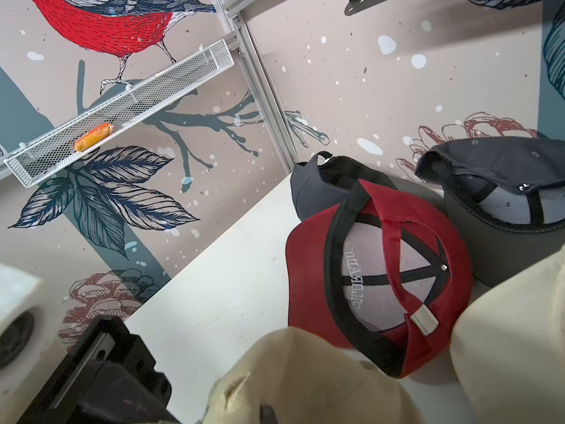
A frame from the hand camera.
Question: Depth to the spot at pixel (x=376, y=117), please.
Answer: Close to 0.618 metres.

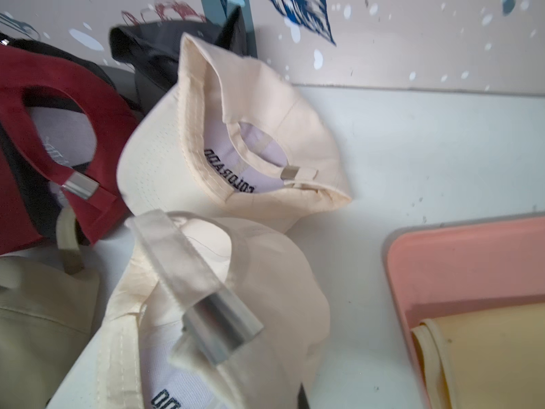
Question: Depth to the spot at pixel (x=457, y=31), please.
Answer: Close to 0.331 metres.

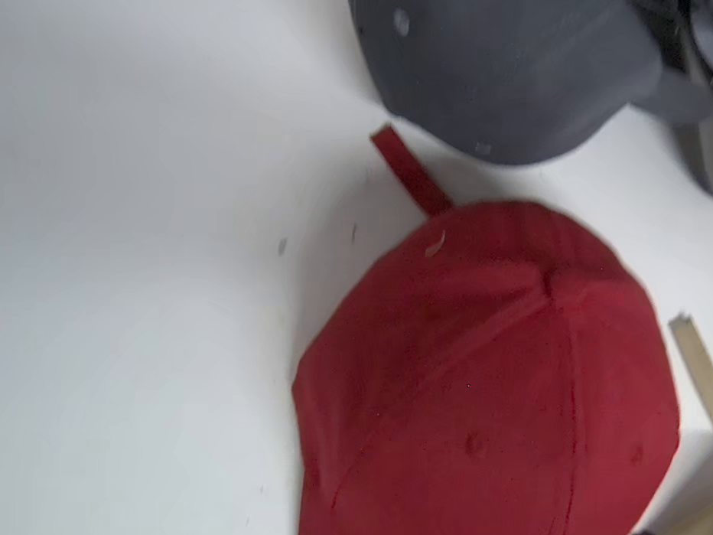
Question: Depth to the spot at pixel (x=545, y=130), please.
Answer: Close to 0.234 metres.

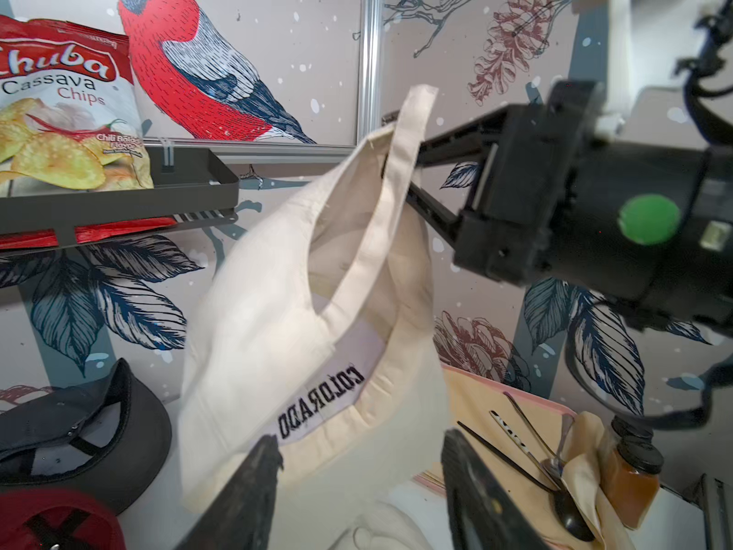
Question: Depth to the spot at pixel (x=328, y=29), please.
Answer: Close to 0.644 metres.

